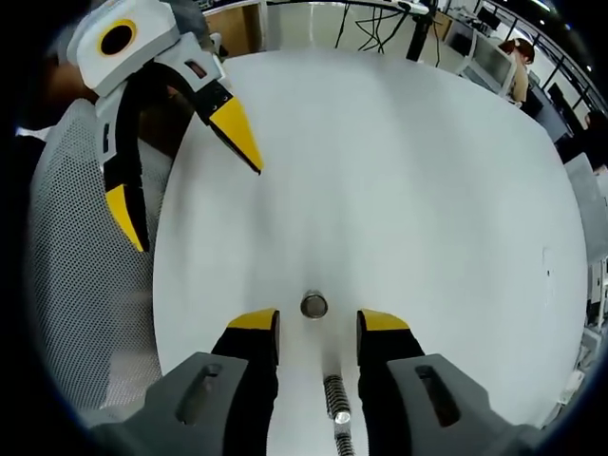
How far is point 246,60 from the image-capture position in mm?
280

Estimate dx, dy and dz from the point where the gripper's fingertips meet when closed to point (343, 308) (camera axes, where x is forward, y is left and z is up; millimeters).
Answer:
(26, -21, -6)

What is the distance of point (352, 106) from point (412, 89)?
140mm

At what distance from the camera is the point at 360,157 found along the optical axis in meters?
0.198

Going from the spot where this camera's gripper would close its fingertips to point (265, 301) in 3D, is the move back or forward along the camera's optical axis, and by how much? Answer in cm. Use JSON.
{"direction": "forward", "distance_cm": 2.7}

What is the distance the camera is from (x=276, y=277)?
0.521 ft

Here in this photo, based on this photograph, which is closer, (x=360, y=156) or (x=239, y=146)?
(x=239, y=146)

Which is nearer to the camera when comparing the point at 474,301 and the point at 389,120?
the point at 474,301

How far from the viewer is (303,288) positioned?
156mm

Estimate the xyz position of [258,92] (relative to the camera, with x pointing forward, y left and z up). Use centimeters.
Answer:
(23.6, 7.6, 18.7)

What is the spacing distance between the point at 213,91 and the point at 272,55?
307 mm

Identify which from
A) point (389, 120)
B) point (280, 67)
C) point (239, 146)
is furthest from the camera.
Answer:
point (280, 67)

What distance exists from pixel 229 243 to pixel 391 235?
0.476ft

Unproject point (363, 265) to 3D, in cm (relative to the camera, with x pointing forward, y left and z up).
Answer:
(16.3, -4.3, -3.5)

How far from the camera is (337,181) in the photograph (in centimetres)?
18.8

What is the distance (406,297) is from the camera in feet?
0.503

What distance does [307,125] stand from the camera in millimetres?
211

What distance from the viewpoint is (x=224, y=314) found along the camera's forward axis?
14.7 cm

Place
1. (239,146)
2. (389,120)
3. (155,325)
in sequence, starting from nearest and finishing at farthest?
1. (239,146)
2. (155,325)
3. (389,120)

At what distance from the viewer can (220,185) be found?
186 millimetres

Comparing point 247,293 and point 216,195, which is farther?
point 216,195

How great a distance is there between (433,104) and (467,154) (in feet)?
0.338

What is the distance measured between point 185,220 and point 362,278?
17.6 cm

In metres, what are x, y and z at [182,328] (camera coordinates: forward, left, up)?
(0.140, 0.120, -0.097)

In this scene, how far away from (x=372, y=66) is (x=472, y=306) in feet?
1.297

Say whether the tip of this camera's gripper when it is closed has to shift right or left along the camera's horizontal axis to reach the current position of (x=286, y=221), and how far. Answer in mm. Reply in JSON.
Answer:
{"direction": "left", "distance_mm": 26}

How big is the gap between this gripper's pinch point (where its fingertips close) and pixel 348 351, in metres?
0.051
